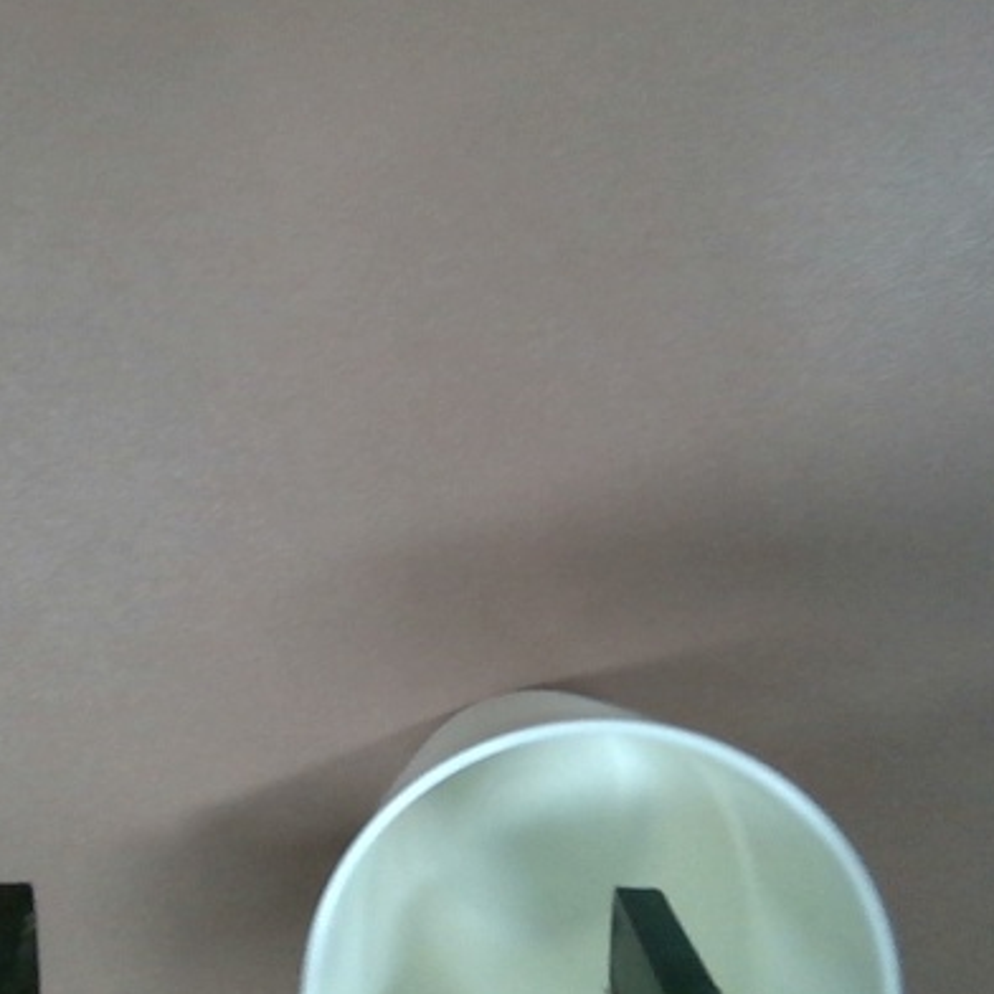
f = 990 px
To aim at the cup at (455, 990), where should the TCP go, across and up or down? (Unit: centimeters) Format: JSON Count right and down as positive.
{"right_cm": 2.4, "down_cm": 2.2}

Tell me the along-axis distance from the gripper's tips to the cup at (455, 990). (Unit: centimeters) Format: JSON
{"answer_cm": 2.6}

